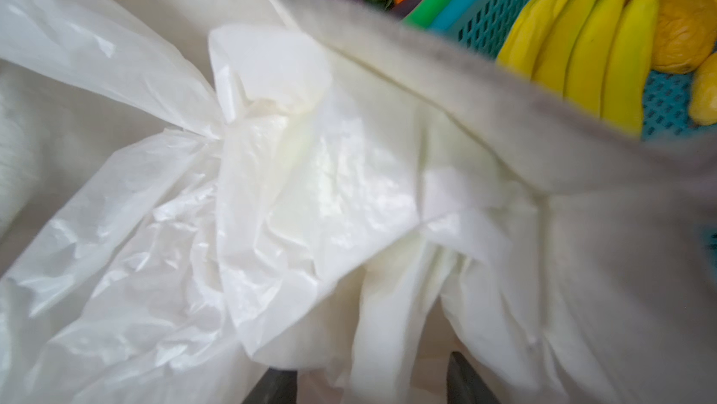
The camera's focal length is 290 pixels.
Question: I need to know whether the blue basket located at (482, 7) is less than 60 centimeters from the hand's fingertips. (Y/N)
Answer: Y.

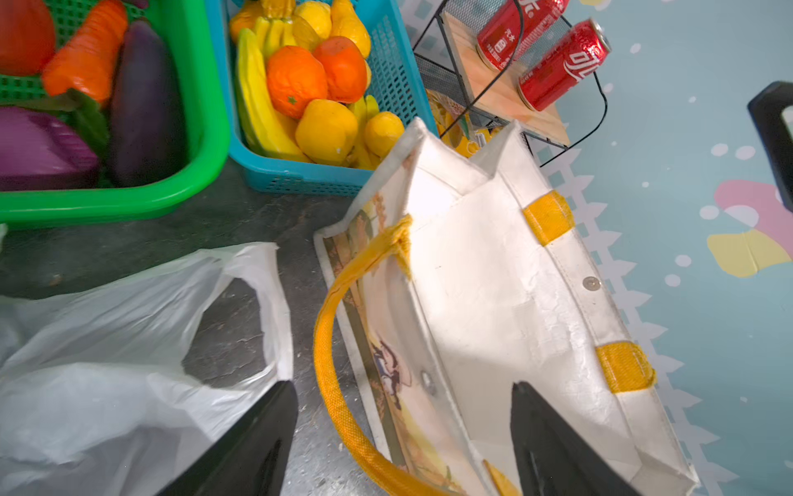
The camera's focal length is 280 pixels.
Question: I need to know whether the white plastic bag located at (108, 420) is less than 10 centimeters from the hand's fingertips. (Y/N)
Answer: N.

